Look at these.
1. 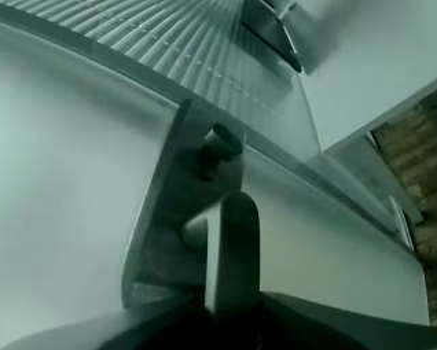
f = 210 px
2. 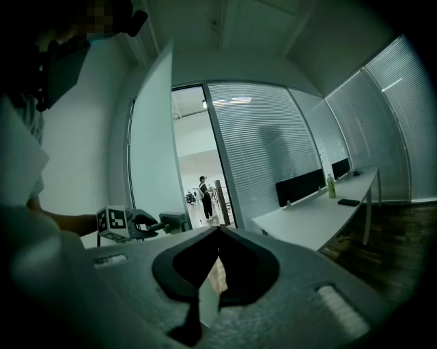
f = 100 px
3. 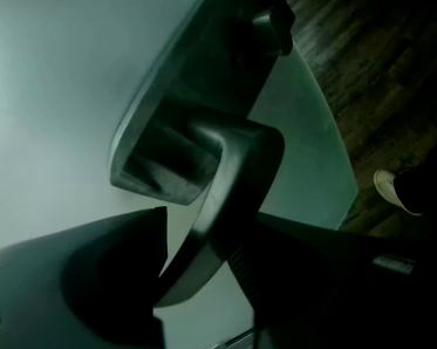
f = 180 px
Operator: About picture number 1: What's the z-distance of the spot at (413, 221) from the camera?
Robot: The spot at (413, 221) sits about 0.652 meters away.
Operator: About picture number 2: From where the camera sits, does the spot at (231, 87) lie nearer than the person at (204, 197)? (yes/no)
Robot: yes
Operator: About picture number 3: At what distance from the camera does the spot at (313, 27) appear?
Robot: 1.058 meters from the camera.
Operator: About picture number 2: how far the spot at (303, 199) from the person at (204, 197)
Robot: Just about 2.304 meters.
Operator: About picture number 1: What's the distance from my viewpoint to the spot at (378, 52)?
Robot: Roughly 0.350 meters.
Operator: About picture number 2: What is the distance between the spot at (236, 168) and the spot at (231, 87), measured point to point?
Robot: Roughly 0.996 meters.
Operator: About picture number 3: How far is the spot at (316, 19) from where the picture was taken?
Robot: About 1.034 meters.
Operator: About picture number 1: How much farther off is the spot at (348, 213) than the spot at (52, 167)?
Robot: Around 0.231 meters, I think.
